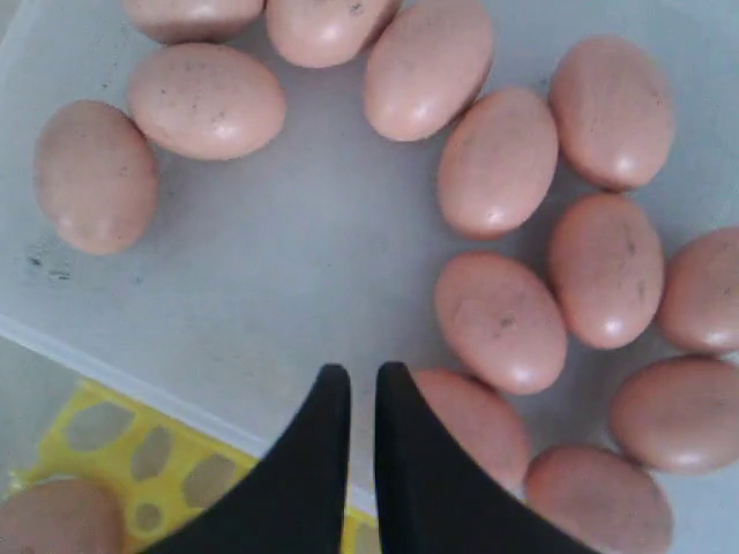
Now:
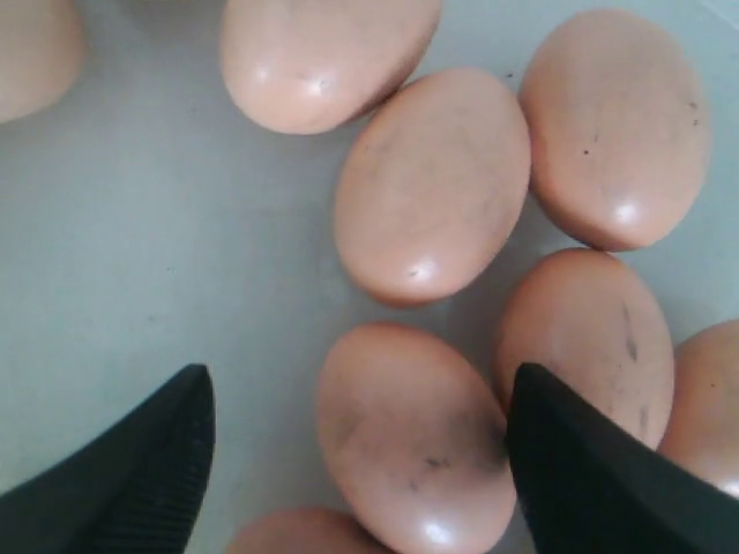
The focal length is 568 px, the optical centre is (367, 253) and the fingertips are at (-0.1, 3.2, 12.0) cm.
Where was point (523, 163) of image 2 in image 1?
[553, 141]
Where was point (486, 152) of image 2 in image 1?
[529, 136]
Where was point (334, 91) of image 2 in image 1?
[433, 112]
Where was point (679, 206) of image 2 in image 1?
[655, 158]
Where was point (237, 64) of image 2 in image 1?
[375, 105]
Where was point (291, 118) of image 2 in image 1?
[409, 131]
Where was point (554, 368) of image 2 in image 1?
[582, 266]
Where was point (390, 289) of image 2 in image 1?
[477, 228]
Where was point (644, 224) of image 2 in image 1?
[634, 172]
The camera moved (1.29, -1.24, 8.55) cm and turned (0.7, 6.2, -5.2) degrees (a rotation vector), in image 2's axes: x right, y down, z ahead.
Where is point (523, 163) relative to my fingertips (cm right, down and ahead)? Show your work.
Match in image 1: (553, 141)
Lens distortion: small
With the camera's turn undone = (553, 141) rotated by (-0.7, -6.2, 5.2) degrees = (495, 165)
Shift in x = 495 - 523 = -28 px
Pixels from centre = 495 - 367 = 128 px
Depth = (focal length · move right - pixels from centre · move ahead) / shift = (568 · 1.29 - 128 · 8.55) / (-28) = (732.72 - 1094.4) / (-28) = -361.68 / (-28) = 12.9 cm
Right of the camera = (x - centre x) · depth / focal length = (523 - 367) · 12.9 / 568 = 3.5 cm
Down from the camera = (y - centre y) · depth / focal length = (163 - 253) · 12.9 / 568 = -2.0 cm
Offset = (right, down, depth) - fingertips = (3.5, -2.0, 12.9) - (-0.1, 3.2, 12.0) = (3.6, -5.2, 0.9) cm
Is that point where the fingertips would close? no
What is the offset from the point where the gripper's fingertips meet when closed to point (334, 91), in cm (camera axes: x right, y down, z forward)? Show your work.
Match in image 1: (433, 112)
Lens distortion: small
With the camera's turn undone = (433, 112) rotated by (-0.7, -6.2, 5.2) degrees = (383, 124)
Shift in x = 383 - 334 = 49 px
Pixels from centre = 383 - 367 = 16 px
Depth = (focal length · move right - pixels from centre · move ahead) / shift = (568 · 1.29 - 16 · 8.55) / 49 = (732.72 - 136.8) / 49 = 595.92 / 49 = 12.2 cm
Right of the camera = (x - centre x) · depth / focal length = (334 - 367) · 12.2 / 568 = -0.7 cm
Down from the camera = (y - centre y) · depth / focal length = (91 - 253) · 12.2 / 568 = -3.5 cm
Offset = (right, down, depth) - fingertips = (-0.7, -3.5, 12.2) - (-0.1, 3.2, 12.0) = (-0.6, -6.7, 0.2) cm
Is that point where the fingertips would close? no
